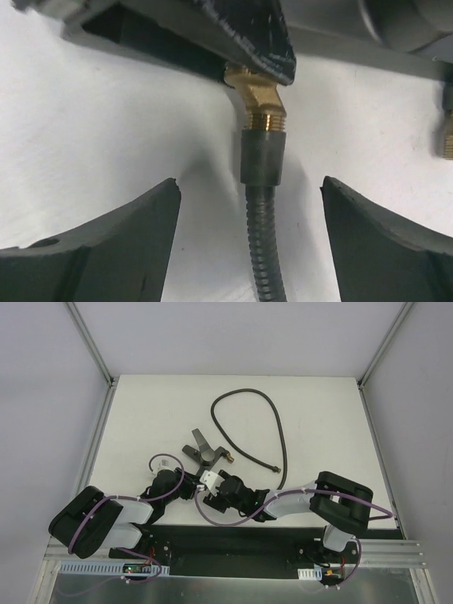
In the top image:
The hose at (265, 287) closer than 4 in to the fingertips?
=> yes
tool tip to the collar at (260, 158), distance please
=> 17 mm
